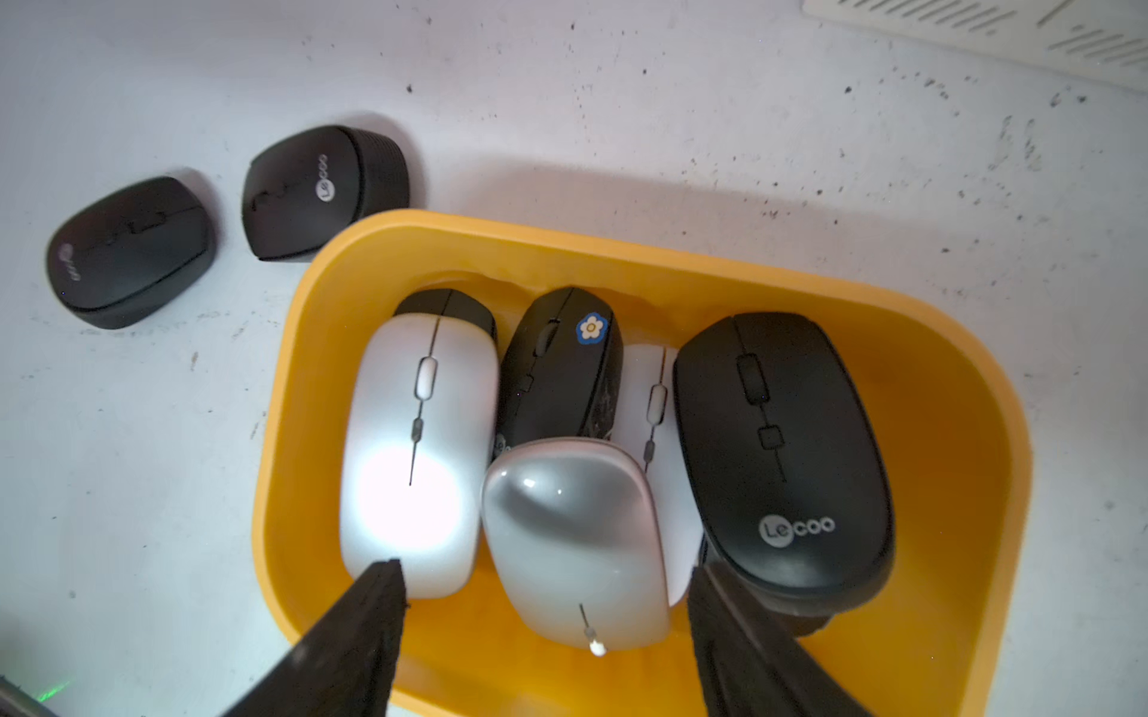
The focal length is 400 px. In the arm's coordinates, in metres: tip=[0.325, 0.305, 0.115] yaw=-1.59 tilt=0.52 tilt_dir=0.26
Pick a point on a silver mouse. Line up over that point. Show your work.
Silver mouse: pixel (571, 534)
Spot straight below the gripper: (575, 528)
Gap right in the image: about -0.001 m
Gap up in the image: about -0.002 m
Image right, in the arm's axes = (cos(yaw), sin(yaw)) = (cos(-1.59), sin(-1.59)) = (-0.019, -1.000)
Image up, in the arm's axes = (-sin(yaw), cos(yaw)) = (1.000, -0.019)
Move = gap right * image right + gap up * image up = -0.001 * (-0.019, -1.000) + (-0.002) * (1.000, -0.019) = (-0.002, 0.001) m
Goal = tip + move = (0.325, 0.305) + (-0.002, 0.001) = (0.323, 0.306) m
Distance to move = sqrt((-0.002)^2 + 0.001^2) = 0.002 m
Lined up already (within 0.02 m)? 0.002 < 0.02, so yes
